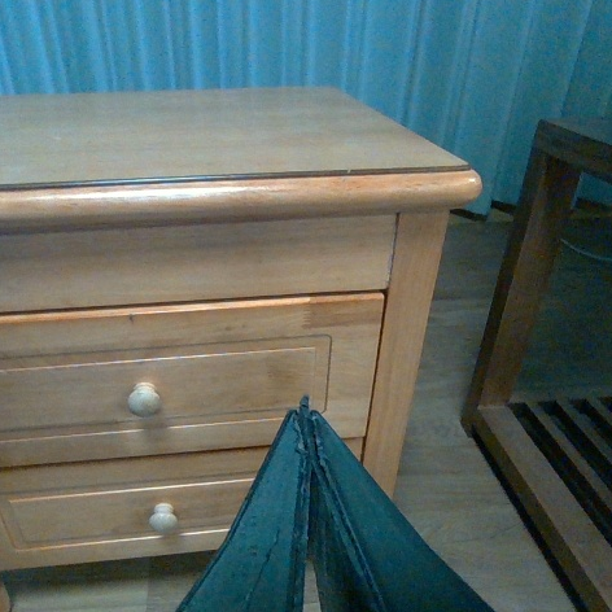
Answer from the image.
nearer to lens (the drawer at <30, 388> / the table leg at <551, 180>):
drawer
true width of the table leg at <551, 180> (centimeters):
6.0
